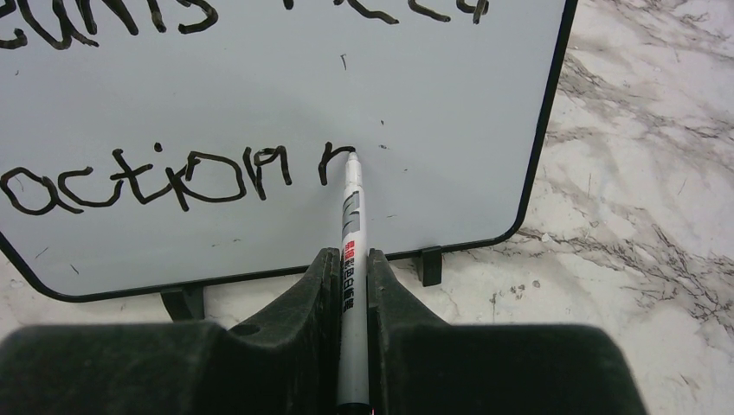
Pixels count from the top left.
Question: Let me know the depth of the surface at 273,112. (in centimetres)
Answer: Approximately 17.9 centimeters.

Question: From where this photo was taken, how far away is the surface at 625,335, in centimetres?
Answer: Approximately 26.7 centimeters.

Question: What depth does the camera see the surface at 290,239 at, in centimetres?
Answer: Approximately 22.5 centimeters.

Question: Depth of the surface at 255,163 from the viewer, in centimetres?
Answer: Approximately 19.4 centimeters.

